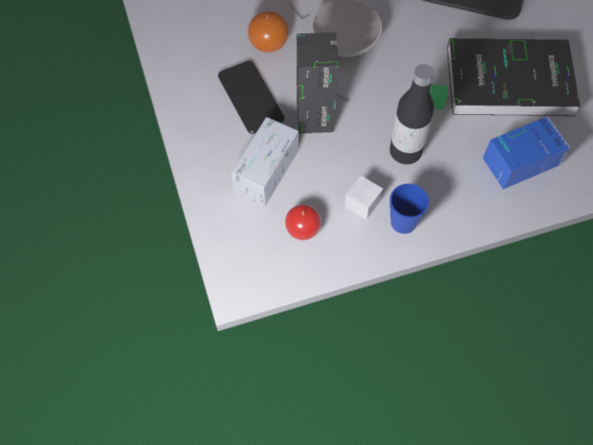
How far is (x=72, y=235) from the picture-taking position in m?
2.193

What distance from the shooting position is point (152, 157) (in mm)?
2307

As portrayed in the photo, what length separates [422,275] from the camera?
7.015 ft

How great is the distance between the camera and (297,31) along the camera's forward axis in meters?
1.564

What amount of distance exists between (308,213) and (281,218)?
0.246 ft

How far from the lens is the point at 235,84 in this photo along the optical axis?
1.496 m

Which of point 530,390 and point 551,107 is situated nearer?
point 551,107

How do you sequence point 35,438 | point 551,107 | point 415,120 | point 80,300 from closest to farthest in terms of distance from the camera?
1. point 415,120
2. point 551,107
3. point 35,438
4. point 80,300

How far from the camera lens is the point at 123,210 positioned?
7.309 ft

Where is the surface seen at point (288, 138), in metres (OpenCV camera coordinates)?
(-0.014, -0.145, 1.372)

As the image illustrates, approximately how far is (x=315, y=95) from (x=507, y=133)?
34.2cm

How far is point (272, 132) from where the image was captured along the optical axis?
1378mm

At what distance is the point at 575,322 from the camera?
207.9 cm

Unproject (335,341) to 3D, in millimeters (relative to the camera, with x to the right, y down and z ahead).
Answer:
(102, 309, 2056)

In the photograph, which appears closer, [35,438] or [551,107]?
[551,107]

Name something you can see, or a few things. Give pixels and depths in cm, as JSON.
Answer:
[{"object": "box", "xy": [316, 82], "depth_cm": 131.8}]

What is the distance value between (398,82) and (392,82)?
0.012 meters

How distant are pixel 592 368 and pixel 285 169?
109.2cm
